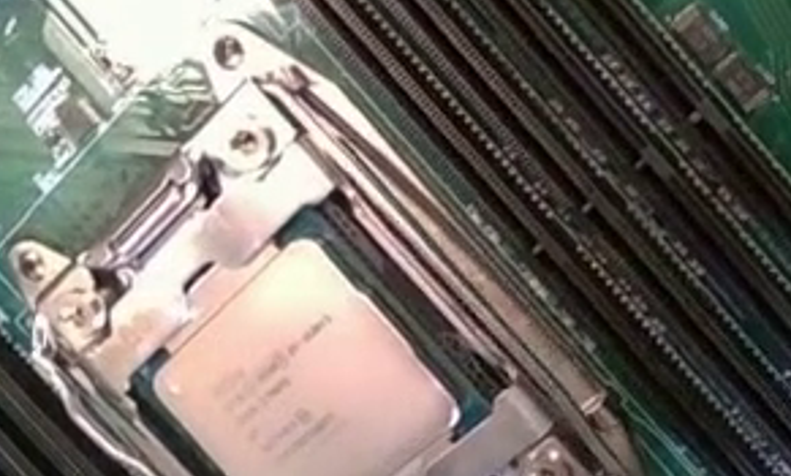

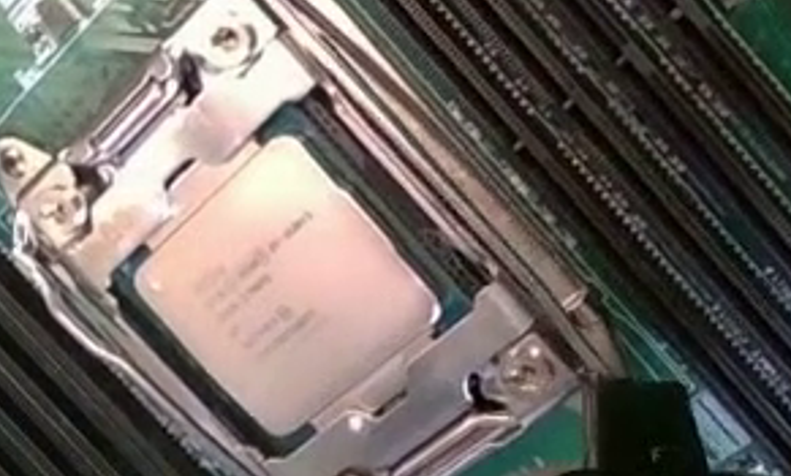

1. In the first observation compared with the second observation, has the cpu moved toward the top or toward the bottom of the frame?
toward the bottom
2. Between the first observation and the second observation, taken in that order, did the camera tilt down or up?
down
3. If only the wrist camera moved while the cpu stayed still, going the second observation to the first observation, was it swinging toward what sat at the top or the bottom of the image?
the top
